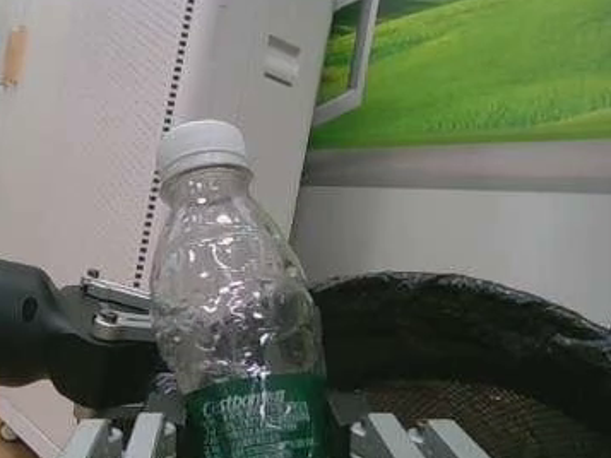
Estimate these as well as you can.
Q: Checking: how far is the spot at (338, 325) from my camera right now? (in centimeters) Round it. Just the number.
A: 24
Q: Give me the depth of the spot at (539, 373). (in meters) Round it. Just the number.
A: 0.21
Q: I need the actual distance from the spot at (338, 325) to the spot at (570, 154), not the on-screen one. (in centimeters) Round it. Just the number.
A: 79
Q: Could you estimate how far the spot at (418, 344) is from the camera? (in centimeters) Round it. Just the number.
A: 24
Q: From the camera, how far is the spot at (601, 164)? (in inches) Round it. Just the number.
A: 35
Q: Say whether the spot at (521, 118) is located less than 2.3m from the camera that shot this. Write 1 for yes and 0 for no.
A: 1
